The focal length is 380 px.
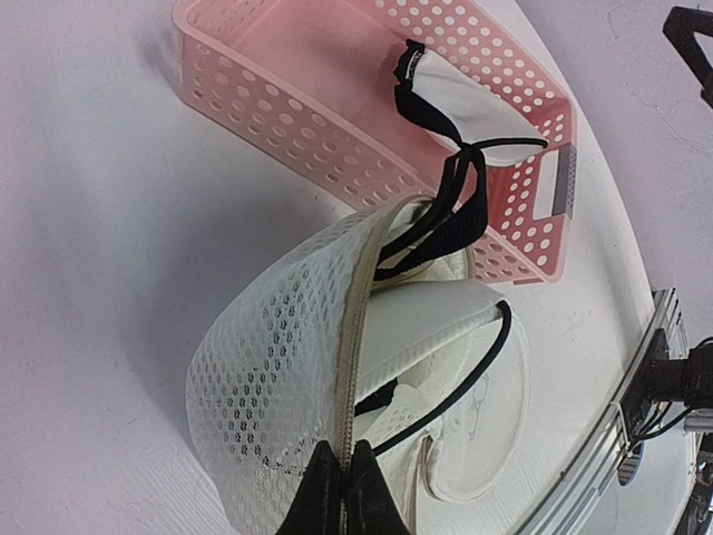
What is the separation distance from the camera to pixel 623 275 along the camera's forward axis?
450 mm

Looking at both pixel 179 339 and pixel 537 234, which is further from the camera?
pixel 537 234

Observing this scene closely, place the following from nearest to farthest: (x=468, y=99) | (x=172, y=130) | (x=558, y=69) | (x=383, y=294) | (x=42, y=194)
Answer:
(x=383, y=294) < (x=42, y=194) < (x=172, y=130) < (x=468, y=99) < (x=558, y=69)

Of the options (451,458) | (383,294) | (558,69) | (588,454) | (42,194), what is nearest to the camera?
(383,294)

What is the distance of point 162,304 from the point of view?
205 millimetres

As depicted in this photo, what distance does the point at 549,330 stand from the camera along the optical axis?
34.8 cm

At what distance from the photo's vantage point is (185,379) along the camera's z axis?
0.201 m

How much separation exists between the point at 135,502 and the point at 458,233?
0.234 m

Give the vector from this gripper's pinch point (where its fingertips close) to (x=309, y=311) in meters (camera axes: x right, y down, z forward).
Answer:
(-0.010, -0.039, 0.012)

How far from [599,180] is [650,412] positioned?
352 millimetres

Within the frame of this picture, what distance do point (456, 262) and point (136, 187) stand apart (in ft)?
0.625

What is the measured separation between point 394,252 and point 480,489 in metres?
0.259

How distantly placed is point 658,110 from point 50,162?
2.331 feet

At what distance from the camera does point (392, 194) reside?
9.06 inches

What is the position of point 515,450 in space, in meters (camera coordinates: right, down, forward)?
(0.158, 0.178, 0.304)

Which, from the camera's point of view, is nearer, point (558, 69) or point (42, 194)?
point (42, 194)

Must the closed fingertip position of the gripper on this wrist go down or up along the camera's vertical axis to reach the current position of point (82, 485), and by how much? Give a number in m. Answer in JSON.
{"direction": "down", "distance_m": 0.081}

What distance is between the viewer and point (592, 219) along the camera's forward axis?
426 mm

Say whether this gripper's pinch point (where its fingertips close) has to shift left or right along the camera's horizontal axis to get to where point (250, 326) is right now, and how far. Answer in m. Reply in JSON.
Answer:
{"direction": "left", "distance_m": 0.032}

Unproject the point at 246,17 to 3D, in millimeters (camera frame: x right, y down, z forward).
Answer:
(-75, -183, 238)

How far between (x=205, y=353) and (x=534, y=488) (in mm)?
354

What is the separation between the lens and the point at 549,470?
0.322m

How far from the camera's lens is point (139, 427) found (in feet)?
0.608

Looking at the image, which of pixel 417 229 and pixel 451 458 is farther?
pixel 451 458

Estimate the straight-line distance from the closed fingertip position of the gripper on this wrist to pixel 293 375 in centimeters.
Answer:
2.7

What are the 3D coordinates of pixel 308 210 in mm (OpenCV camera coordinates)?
(-27, -35, 256)

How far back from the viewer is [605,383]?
1.279 ft
